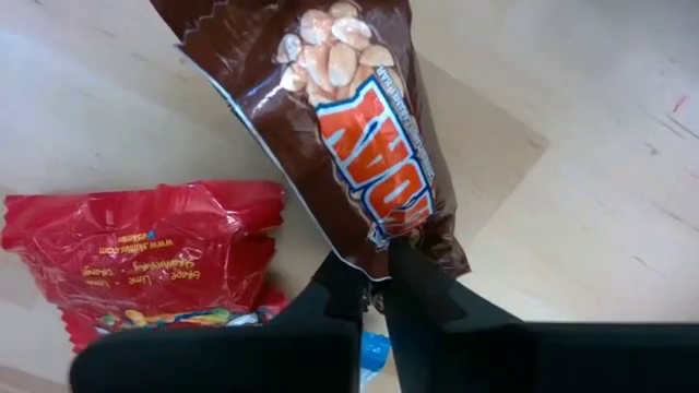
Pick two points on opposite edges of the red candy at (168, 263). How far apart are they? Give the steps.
Real size ≈ 6.9 cm
Edge pixels: (32, 274), (273, 255)
Size in the image = sqrt((273 - 32)^2 + (274 - 255)^2) = 242 px
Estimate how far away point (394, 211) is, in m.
0.083
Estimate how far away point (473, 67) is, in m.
0.088
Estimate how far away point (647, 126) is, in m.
0.096
